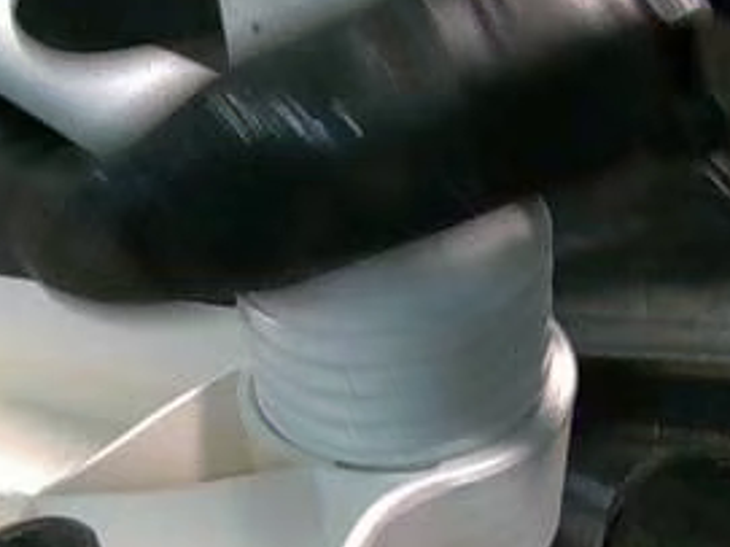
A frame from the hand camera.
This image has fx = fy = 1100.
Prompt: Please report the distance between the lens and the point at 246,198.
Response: Around 0.121 metres.

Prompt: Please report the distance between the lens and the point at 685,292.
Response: Around 0.242 metres.

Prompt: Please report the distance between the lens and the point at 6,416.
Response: Around 0.233 metres.

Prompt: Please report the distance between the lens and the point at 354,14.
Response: Around 0.123 metres.

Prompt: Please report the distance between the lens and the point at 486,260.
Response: Around 0.150 metres.

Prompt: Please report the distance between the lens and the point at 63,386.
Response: Around 0.229 metres.

